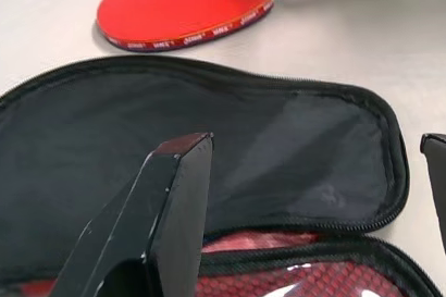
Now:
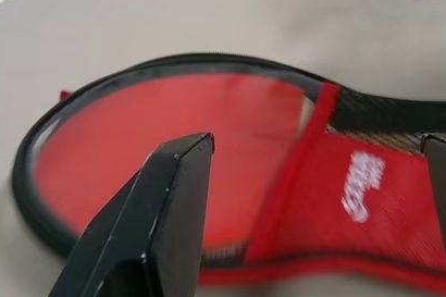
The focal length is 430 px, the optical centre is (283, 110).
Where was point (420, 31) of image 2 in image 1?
[311, 4]
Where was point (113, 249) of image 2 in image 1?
on the gripper
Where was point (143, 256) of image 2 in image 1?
on the gripper
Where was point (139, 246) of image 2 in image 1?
on the gripper
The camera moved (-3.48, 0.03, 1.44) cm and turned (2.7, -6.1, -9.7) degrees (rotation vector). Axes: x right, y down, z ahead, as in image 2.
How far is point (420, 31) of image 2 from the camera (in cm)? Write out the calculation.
In image 1: (311, 4)
Lens distortion: small
Corrected for the turn = (311, 4) rotated by (-2.7, 6.1, 9.7) degrees = (373, 34)
Disparity in x = 373 - 420 = -47 px
Pixels from centre = 373 - 283 = 90 px
Depth = (focal length · move right - pixels from centre · move ahead) / disparity = (430 · (-3.48) - 90 · 1.44) / (-47) = (-1496.4 - 129.6) / (-47) = -1626 / (-47) = 34.6 cm
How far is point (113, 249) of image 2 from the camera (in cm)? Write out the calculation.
In image 1: it moves with the camera, so can't triangulate
Estimated depth ≈ 6.1 cm
